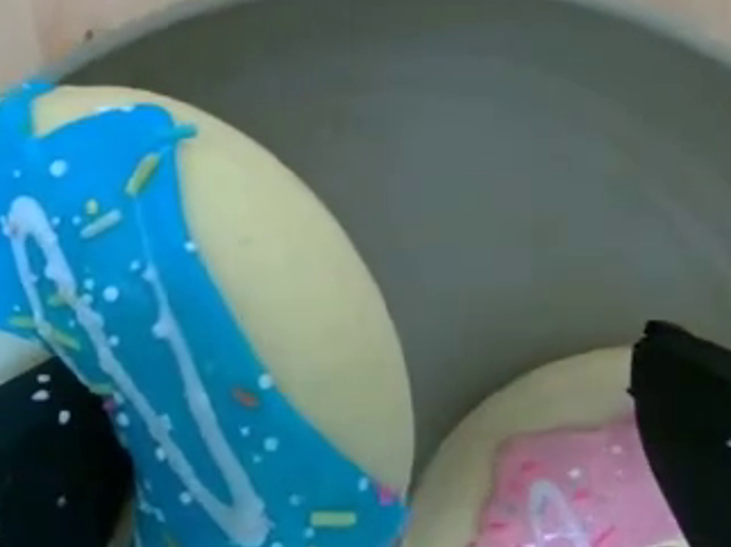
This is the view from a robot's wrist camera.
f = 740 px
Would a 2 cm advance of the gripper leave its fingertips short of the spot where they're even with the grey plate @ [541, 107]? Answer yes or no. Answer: Yes.
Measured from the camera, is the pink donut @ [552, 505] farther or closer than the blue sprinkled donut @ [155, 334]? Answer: farther
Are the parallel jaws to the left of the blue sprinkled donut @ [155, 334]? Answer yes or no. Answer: No.
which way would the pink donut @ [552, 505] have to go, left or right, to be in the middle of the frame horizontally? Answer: left
